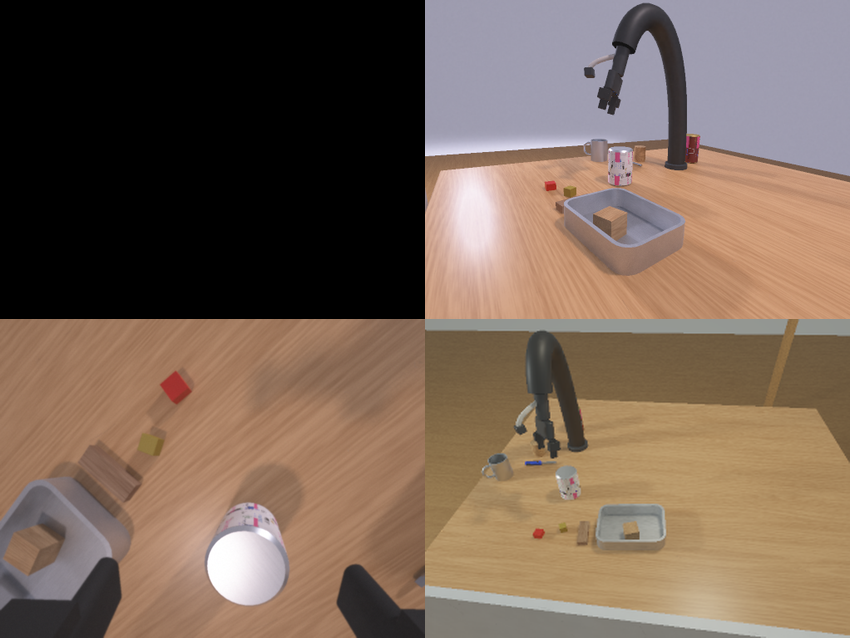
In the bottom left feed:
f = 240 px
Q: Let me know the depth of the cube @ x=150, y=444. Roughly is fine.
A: about 304 millimeters
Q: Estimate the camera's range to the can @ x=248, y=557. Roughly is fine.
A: about 206 millimeters
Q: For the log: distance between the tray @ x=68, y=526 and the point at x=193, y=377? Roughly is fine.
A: about 282 millimeters
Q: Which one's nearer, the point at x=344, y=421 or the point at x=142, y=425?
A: the point at x=344, y=421
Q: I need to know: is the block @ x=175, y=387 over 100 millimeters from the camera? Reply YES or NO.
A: YES
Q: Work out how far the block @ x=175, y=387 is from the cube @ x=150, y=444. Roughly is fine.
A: about 76 millimeters
